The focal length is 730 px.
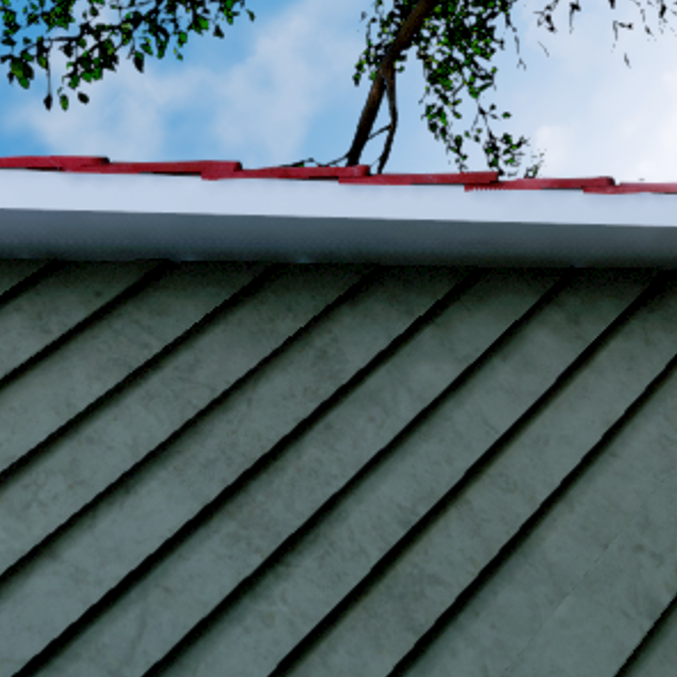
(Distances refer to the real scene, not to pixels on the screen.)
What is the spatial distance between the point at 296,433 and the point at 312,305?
0.46m

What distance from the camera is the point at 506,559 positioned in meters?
2.26

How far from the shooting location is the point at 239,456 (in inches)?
94.4

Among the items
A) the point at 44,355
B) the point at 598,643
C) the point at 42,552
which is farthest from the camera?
the point at 44,355

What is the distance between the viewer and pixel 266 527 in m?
2.31

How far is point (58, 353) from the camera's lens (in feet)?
8.40

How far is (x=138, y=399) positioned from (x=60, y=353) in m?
0.30

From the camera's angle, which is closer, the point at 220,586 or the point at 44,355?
the point at 220,586

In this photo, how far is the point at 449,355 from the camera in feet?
8.32

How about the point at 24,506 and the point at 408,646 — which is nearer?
the point at 408,646

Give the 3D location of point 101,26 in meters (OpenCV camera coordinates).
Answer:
(-1.97, -2.66, 6.81)

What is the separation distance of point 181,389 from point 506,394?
1.08 metres

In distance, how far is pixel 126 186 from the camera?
8.06 feet

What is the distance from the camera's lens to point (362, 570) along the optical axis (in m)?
2.24

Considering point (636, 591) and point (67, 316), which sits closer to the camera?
point (636, 591)

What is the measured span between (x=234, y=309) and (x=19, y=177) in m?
0.75

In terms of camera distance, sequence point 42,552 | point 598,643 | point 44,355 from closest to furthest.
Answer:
point 598,643
point 42,552
point 44,355

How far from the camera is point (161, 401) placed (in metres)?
2.48

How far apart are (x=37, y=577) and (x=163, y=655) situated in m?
0.44

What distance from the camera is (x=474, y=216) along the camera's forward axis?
2.42m

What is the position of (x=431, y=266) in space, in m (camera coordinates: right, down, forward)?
(0.35, -0.26, 2.68)

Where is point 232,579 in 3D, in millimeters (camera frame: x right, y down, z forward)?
(-305, 728, 2242)

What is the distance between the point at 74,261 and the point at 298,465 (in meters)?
1.06
